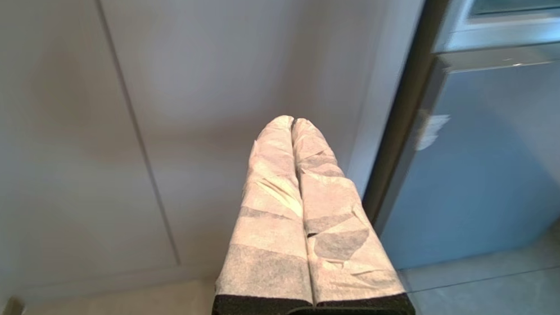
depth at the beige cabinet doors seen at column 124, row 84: 0.622 metres
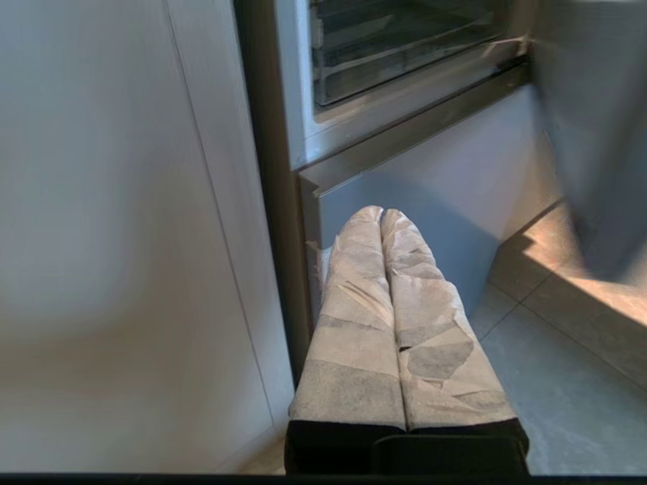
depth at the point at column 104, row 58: 0.402 metres
